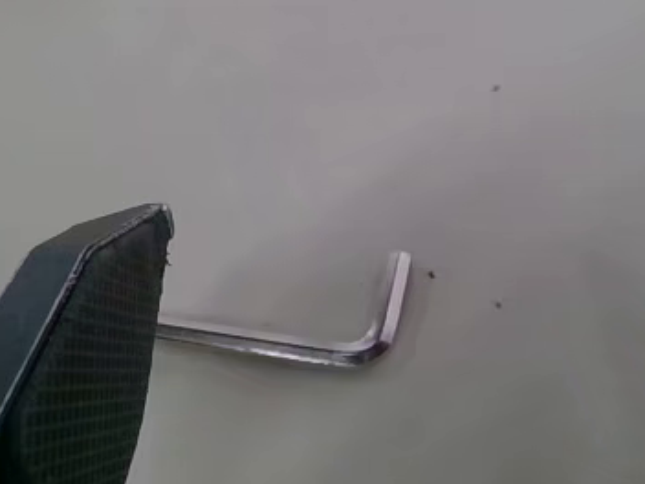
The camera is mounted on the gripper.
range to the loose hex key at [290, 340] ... 0.147 m
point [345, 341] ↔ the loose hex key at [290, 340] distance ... 0.011 m
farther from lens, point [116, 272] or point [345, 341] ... point [345, 341]
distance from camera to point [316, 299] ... 0.152 m
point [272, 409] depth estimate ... 0.137 m
